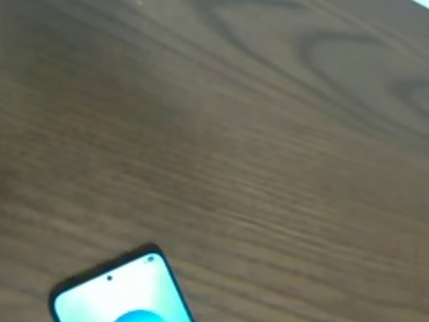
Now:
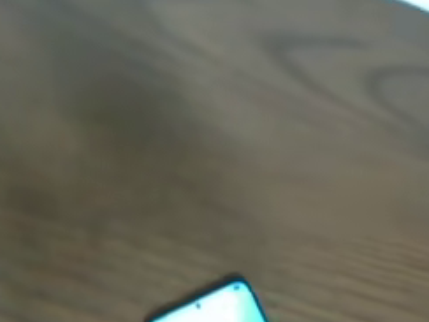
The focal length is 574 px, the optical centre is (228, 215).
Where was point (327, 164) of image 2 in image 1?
[253, 131]
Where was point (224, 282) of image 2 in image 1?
[138, 253]
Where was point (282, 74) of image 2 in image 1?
[211, 33]
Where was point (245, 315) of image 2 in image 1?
[158, 288]
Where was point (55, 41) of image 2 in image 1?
out of view
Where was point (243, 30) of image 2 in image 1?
out of view
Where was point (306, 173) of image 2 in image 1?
[231, 139]
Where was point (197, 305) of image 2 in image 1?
[108, 276]
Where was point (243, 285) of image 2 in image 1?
[158, 257]
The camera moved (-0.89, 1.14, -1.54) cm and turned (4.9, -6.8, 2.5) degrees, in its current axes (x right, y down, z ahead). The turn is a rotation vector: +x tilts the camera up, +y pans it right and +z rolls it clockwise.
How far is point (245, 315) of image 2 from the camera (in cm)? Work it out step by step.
Same point in image 1: (158, 288)
Lens distortion: small
Without the rotation = (158, 288) rotated by (-4.9, 6.8, -2.5) degrees = (230, 339)
Shift in y = 339 - 315 = 24 px
Pixels from centre = 339 - 215 = 124 px
Depth = (focal length · move down - pixels from centre · move ahead) / shift = (574 · 1.14 - 124 · (-1.54)) / 24 = (654.36 - (-190.96)) / 24 = 845.32 / 24 = 35.2 cm
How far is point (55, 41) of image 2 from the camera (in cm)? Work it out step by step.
Same point in image 1: out of view, so can't triangulate
Depth by eye ≈ 38.1 cm
